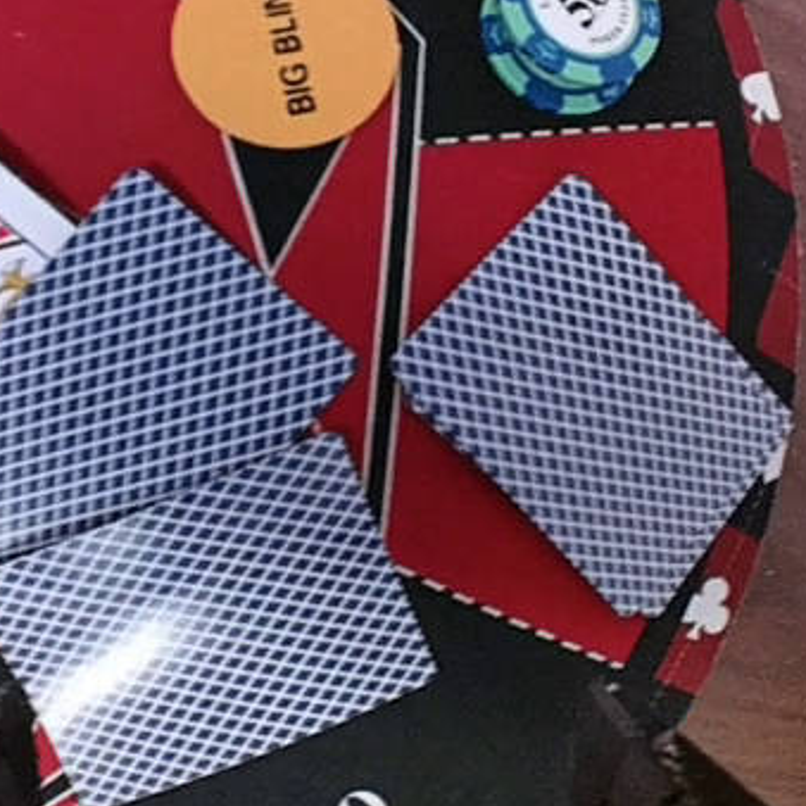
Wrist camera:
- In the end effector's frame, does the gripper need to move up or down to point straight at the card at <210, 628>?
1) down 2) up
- 1) down
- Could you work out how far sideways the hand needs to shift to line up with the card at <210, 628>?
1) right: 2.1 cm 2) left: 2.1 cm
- 2) left: 2.1 cm
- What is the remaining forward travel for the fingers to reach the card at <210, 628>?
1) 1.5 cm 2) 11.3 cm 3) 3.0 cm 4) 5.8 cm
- 4) 5.8 cm
